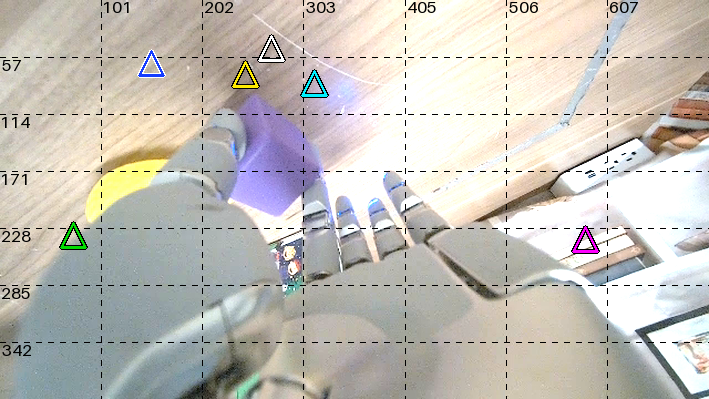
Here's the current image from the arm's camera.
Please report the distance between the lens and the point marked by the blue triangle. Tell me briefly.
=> The camera is 0.133 m from the point marked by the blue triangle.
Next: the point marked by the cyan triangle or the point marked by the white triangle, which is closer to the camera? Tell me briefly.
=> Closer: the point marked by the white triangle
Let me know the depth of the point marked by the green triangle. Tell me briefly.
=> About 0.212 m from the camera.
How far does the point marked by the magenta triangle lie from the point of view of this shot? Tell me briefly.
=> 0.462 m or so.
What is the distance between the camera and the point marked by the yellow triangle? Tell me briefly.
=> About 0.153 m from the camera.
